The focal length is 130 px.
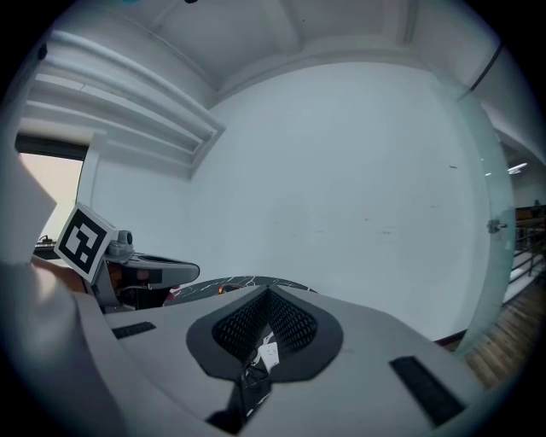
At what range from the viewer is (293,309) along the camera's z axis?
70mm

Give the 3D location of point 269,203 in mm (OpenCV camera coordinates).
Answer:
(-20, -114, 835)

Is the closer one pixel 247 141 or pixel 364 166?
pixel 364 166

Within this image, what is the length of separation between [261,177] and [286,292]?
85.6 cm

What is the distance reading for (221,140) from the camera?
3.373 feet

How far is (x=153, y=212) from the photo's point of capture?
871 millimetres

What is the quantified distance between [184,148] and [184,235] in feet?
2.85

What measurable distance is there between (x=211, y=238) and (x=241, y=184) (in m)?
0.52

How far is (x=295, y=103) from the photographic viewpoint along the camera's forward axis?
2.501 feet

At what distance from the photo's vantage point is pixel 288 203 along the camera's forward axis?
785 millimetres

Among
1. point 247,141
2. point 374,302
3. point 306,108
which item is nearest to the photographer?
point 374,302

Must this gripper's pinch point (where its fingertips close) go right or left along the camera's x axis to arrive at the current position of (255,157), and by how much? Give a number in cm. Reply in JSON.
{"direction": "left", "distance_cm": 11.5}

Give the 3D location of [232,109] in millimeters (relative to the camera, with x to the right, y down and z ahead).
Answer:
(-389, -1092, 999)

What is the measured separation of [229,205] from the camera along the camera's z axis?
0.96 metres

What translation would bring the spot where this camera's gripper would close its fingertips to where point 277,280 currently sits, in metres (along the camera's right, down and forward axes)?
(0.040, 0.300, 0.616)

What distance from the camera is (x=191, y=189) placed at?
1160mm

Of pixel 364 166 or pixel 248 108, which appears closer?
pixel 364 166

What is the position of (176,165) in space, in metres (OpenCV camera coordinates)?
(-0.924, -0.538, 1.013)

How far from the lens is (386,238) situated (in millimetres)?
567

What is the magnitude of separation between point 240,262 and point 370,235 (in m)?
0.87

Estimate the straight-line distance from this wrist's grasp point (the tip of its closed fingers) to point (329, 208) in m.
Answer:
0.69

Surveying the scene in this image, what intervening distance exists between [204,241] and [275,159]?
35.53 inches

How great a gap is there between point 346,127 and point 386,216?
23.23 inches

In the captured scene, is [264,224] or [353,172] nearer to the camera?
[353,172]

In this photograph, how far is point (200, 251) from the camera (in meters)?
1.09

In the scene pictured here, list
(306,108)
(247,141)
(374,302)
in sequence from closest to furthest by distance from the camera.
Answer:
1. (374,302)
2. (306,108)
3. (247,141)

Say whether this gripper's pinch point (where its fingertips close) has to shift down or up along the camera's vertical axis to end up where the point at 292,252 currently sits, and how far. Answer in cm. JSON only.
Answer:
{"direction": "down", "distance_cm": 13.9}
